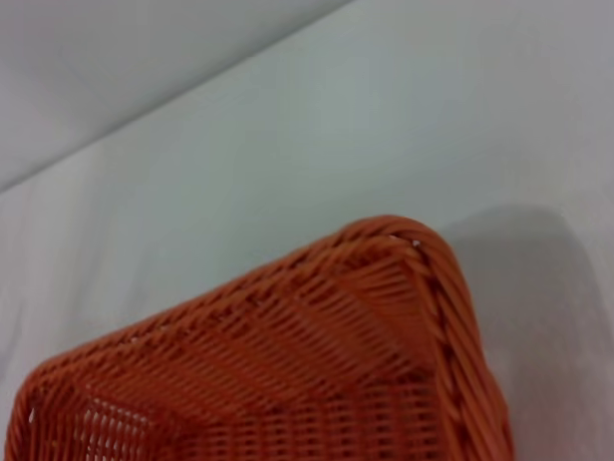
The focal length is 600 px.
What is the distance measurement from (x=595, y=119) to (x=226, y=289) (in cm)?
20.7

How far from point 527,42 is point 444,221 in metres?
0.115

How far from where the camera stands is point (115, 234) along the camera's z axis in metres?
0.540

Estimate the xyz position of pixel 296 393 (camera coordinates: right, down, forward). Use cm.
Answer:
(-0.6, 9.3, 34.3)

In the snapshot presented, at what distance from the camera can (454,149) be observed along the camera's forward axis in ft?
1.176

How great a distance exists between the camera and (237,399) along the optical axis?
0.356 m

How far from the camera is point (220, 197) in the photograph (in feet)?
1.533

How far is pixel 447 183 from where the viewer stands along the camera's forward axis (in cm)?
35.3

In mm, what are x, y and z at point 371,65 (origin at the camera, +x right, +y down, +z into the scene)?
(45, -115, 420)

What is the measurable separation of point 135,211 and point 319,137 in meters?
0.198

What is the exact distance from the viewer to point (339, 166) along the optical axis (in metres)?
0.406

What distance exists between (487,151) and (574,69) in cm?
6.1

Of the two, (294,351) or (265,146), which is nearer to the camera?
(294,351)

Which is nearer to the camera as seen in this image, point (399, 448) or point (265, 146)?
point (399, 448)

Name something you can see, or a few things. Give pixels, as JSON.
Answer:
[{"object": "basket", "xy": [389, 323]}]

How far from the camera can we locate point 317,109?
43.8cm

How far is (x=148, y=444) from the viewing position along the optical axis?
1.287 feet
